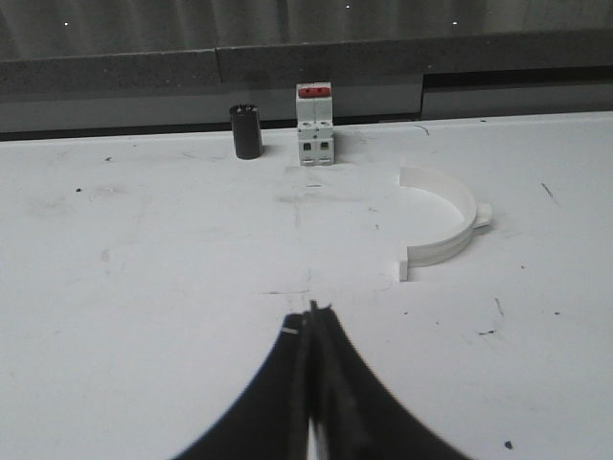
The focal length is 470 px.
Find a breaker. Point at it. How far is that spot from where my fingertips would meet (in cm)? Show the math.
Where the fingertips would meet: pixel (315, 348), depth ≈ 11.7 cm
Breaker: pixel (316, 138), depth ≈ 46.8 cm
Ahead = object depth - fingertip depth = 46.8 - 11.7 = 35.1 cm
Right of the fingertips ≈ 1.0 cm
Down from the fingertips ≈ -11.2 cm
Distance = sqrt(ahead^2 + right^2 + down^2) = sqrt(35.1^2 + 1.0^2 + (-11.2)^2) = 36.9 cm
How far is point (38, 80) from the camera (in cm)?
52.7
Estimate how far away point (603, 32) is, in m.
0.482
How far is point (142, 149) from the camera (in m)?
0.540
